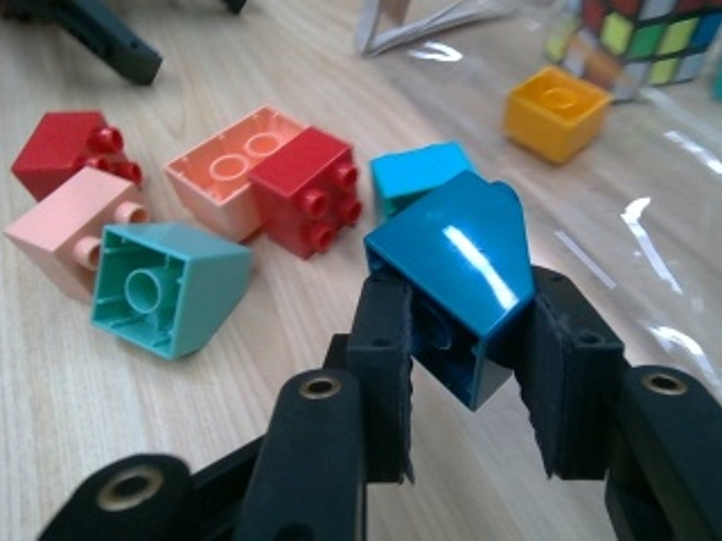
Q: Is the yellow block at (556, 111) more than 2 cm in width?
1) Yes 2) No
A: 1)
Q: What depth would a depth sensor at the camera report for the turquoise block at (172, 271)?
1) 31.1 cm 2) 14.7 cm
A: 2)
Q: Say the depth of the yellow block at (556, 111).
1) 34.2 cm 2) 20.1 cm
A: 2)
